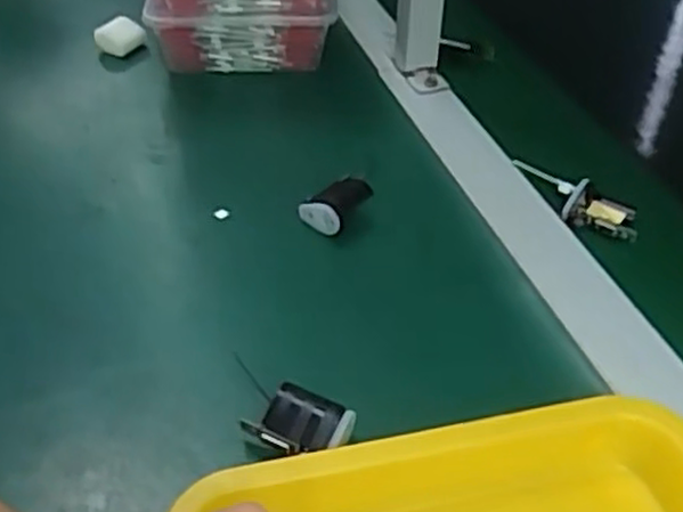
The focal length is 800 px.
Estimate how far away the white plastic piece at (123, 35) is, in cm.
73.9
